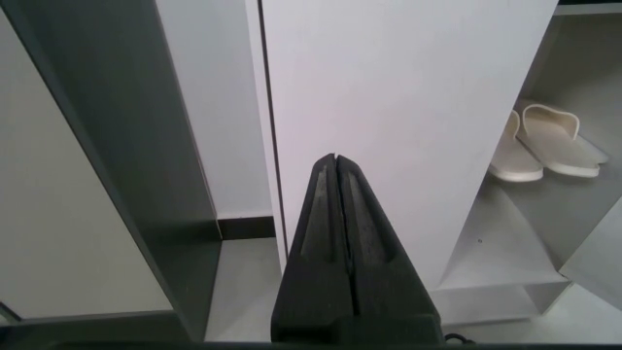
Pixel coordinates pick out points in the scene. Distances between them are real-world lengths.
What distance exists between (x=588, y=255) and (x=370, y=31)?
48.4 cm

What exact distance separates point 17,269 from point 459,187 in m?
0.549

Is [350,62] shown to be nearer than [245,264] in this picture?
Yes

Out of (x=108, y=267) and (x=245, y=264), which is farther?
(x=245, y=264)

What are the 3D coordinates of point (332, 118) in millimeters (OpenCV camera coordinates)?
(22, -54, 290)

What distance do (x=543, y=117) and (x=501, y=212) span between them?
22.0 cm

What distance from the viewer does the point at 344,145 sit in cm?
31.1

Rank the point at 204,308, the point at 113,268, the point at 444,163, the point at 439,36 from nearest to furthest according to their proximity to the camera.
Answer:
1. the point at 439,36
2. the point at 444,163
3. the point at 113,268
4. the point at 204,308

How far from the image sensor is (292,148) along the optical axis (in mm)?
307

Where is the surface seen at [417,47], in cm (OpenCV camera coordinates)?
(8.7, -10.4, 25.6)

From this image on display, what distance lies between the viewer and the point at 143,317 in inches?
19.84

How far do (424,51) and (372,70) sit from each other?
43mm

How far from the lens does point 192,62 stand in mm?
507

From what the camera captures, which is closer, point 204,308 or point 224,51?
point 224,51

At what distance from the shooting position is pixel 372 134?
0.305m

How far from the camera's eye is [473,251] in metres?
0.566

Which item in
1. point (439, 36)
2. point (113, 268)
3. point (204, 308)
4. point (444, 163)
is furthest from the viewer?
point (204, 308)

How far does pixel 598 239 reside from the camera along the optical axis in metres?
0.452

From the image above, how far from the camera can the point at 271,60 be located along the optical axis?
0.252 m

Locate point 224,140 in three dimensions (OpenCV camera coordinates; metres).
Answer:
(-0.154, -0.070, 0.599)

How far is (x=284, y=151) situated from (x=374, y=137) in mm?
87

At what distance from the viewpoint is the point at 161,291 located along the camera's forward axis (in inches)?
18.00

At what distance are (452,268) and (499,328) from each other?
0.609 feet
